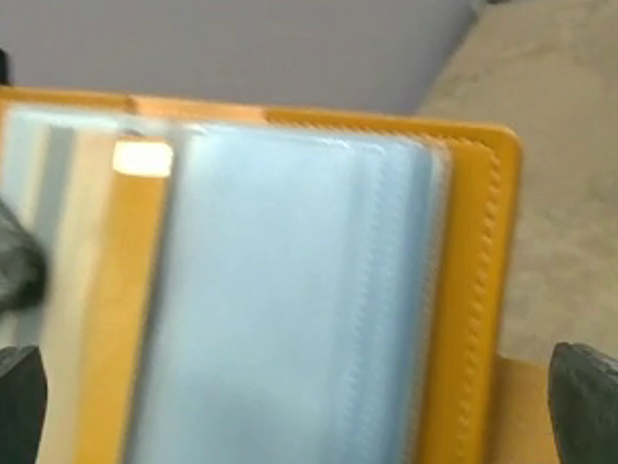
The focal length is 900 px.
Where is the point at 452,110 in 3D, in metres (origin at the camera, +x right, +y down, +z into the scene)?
(0.135, -0.115, 0.843)

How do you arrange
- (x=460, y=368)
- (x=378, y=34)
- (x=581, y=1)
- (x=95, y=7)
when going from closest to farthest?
1. (x=460, y=368)
2. (x=95, y=7)
3. (x=581, y=1)
4. (x=378, y=34)

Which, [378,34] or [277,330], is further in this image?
[378,34]

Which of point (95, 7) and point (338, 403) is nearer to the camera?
point (338, 403)

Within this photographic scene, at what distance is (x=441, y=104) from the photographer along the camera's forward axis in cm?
86.2

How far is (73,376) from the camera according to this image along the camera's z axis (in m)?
0.203

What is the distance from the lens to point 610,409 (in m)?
0.115

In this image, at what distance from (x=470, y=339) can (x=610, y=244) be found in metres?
0.481

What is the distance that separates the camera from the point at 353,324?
0.522ft

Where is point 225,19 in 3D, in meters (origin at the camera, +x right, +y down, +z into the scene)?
(-0.076, -0.193, 0.808)

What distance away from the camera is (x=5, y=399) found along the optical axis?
125 mm

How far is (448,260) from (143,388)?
0.073 meters

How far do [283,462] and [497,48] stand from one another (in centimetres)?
75.3

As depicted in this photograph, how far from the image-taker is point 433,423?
155 millimetres

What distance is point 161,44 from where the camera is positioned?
775 mm

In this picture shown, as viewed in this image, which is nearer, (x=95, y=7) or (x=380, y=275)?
(x=380, y=275)

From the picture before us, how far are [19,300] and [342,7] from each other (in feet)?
2.349

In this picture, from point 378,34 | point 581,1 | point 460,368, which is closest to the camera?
point 460,368

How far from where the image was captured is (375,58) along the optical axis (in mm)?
912

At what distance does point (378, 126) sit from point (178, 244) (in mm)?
49

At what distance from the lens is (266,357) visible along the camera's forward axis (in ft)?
0.558

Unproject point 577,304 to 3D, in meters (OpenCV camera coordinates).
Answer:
(0.175, 0.047, 0.586)
